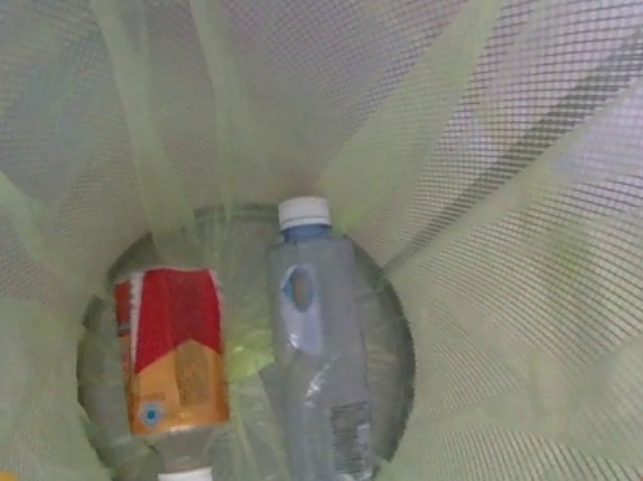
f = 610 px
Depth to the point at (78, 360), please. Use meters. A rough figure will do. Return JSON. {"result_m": 0.37}
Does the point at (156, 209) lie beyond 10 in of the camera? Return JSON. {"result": true}
